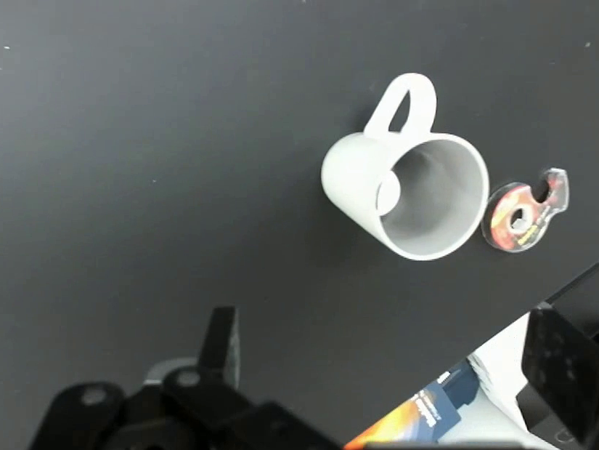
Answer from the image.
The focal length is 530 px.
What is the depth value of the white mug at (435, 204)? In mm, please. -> 413 mm from the camera.
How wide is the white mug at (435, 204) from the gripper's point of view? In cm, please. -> roughly 8.3 cm
